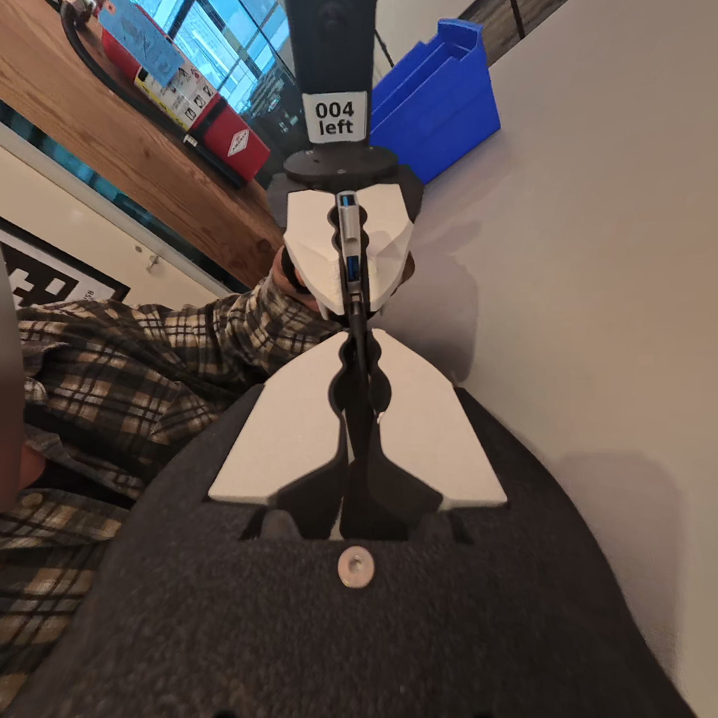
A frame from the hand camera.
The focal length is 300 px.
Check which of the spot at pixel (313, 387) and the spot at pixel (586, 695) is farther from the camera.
spot at pixel (313, 387)
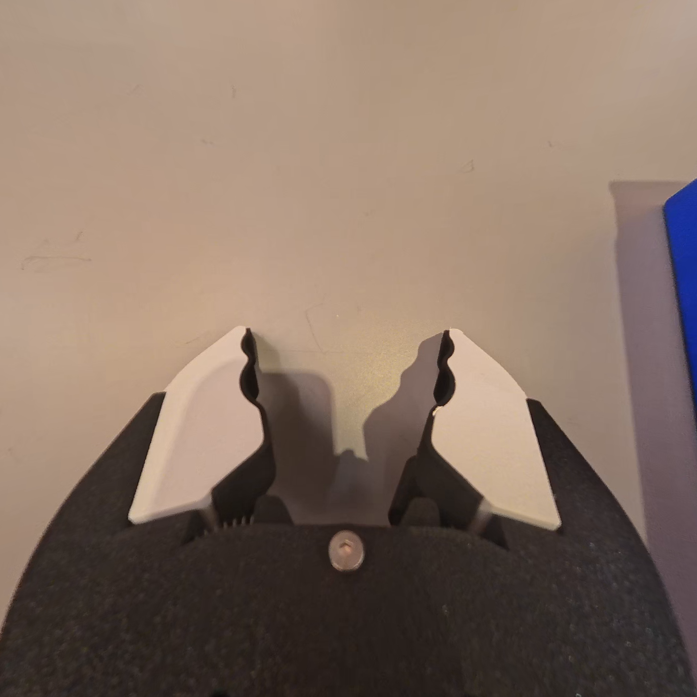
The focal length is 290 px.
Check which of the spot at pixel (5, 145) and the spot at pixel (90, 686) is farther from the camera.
spot at pixel (5, 145)
